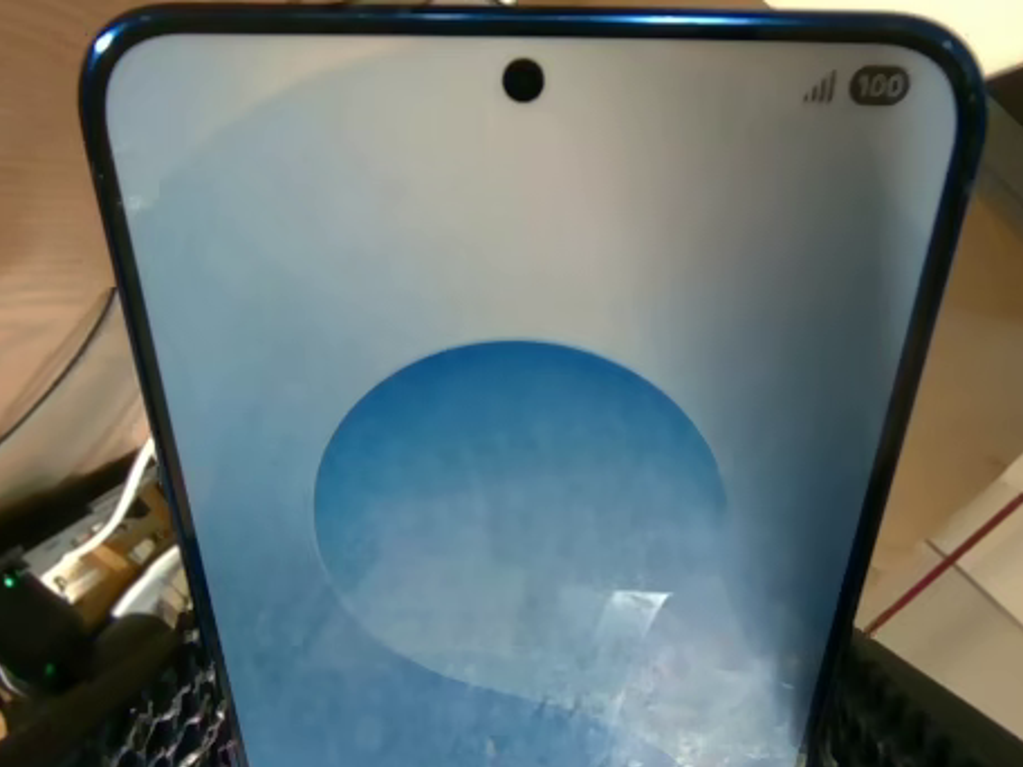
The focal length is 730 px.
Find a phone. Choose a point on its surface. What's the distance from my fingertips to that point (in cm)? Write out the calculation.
Where the fingertips would meet: at (516, 662), depth ~ 9.5 cm
Phone: at (530, 247), depth ~ 7.0 cm
Ahead = object depth - fingertip depth = 7.0 - 9.5 = -2.5 cm
Right of the fingertips ~ 0.2 cm
Down from the fingertips ~ -4.9 cm
Straight-line distance = sqrt(ahead**2 + right**2 + down**2) = sqrt((-2.5)**2 + 0.2**2 + (-4.9)**2) = 5.5 cm
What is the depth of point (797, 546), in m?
0.08
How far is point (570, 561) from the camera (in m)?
0.08
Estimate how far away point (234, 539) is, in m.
0.08
